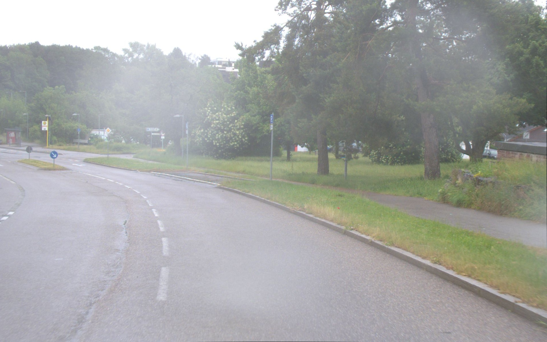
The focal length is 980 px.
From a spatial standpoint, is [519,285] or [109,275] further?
[109,275]

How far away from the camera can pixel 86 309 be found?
9.88 metres

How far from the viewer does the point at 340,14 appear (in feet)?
163

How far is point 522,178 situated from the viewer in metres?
23.4

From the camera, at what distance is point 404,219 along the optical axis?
752 inches

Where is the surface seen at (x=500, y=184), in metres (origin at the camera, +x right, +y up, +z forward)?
(5.59, -0.41, 23.86)

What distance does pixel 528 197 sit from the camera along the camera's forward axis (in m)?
22.0

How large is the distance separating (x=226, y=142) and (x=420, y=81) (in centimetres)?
4050

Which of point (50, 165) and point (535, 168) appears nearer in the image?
point (535, 168)

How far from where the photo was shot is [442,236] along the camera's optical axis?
1561cm

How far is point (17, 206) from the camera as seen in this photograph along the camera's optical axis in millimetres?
28175

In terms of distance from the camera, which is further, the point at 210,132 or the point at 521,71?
the point at 210,132

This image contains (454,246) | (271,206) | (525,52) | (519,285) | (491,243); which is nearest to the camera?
(519,285)

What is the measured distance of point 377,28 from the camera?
42303 millimetres

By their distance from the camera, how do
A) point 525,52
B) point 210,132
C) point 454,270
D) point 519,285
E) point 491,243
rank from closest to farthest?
point 519,285, point 454,270, point 491,243, point 525,52, point 210,132

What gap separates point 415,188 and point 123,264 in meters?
20.3

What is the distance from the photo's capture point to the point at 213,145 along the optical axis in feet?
258

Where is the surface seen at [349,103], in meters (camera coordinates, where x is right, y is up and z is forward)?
(3.12, 2.52, 39.00)

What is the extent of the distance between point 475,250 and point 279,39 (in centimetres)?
3706

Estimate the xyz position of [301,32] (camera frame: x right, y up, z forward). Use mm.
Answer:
(1548, 6830, 49907)

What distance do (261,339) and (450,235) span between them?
8.71 meters

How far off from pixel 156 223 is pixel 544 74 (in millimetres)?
29134

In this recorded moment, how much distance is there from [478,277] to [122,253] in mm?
6245
